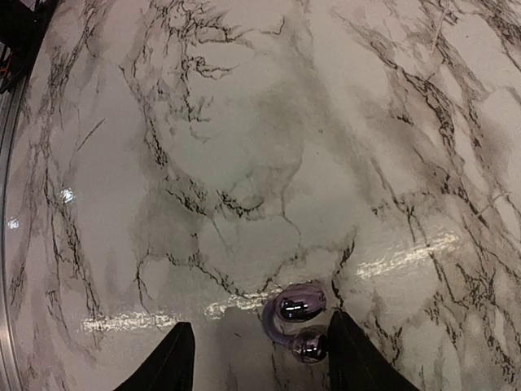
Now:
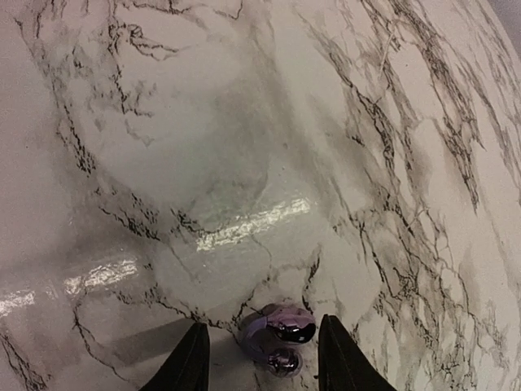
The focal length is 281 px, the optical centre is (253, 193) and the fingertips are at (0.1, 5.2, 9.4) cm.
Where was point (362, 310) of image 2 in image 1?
[408, 312]
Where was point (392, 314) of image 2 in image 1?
[453, 324]
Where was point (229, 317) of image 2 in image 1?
[255, 289]
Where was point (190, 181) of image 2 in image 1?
[233, 167]
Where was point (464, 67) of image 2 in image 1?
out of view
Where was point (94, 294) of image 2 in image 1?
[153, 255]
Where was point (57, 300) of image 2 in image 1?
[127, 258]
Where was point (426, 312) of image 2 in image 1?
[507, 331]
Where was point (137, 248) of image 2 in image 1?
[189, 220]
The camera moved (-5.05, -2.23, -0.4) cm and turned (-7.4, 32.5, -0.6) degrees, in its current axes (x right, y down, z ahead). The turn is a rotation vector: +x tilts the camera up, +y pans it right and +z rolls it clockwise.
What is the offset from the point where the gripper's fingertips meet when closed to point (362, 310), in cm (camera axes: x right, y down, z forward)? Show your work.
In image 1: (408, 312)
Lens distortion: significant, but it mostly cancels in the depth
Corrected for the turn = (408, 312) rotated by (7.4, -32.5, 0.6) degrees = (232, 260)
Disparity in x = 232 − 362 = -130 px
Pixels from centre = 232 − 253 = -21 px
Depth = (focal length × move right − pixels from centre × move ahead) ÷ disparity = (281 × (-5.05) − (-21) × (-0.4)) ÷ (-130) = (-1419.05 − 8.4) ÷ (-130) = -1427.45 ÷ (-130) = 11.0 cm
Right of the camera ≈ 4.8 cm
Down from the camera ≈ 5.1 cm
Offset = (right, down, depth) − fingertips = (4.8, 5.1, 11.0) − (0.1, 5.2, 9.4) = (4.7, -0.1, 1.6) cm
Between the fingers? maybe
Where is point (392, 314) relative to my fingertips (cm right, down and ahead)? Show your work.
In image 1: (453, 324)
Lens distortion: too large to triangulate
Depth by eye ≈ 12.1 cm
Right of the camera ≈ 7.0 cm
Down from the camera ≈ 6.1 cm
Offset = (right, down, depth) − fingertips = (7.0, 6.1, 12.1) − (0.1, 5.2, 9.4) = (6.9, 0.9, 2.7) cm
Between the fingers? no
